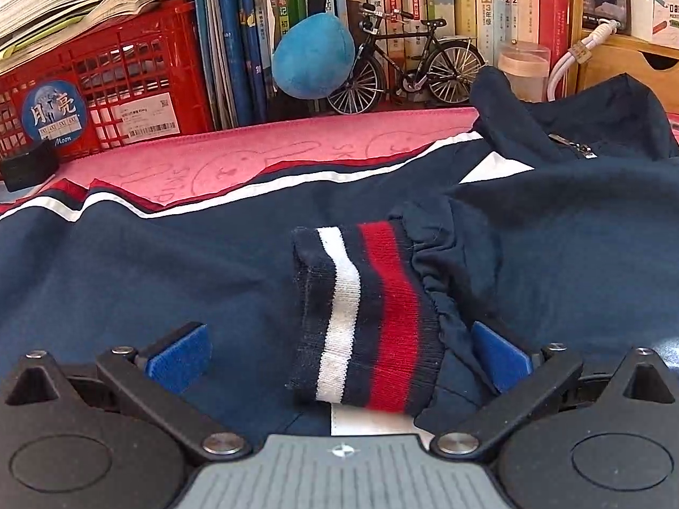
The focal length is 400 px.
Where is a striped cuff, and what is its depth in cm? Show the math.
Position in the image: (371, 312)
Opposite edges: (300, 314), (437, 317)
Size in pixels = √((437 − 300)² + (317 − 314)²) = 137 px
True size ≈ 4.8 cm
Depth = focal length × true size / size in pixels = 400 × 4.8 / 137 = 14.0 cm
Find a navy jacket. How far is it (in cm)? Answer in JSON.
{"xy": [120, 280], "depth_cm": 19.4}
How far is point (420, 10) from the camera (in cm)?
34.3
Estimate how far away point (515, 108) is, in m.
0.25
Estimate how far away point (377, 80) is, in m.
0.36
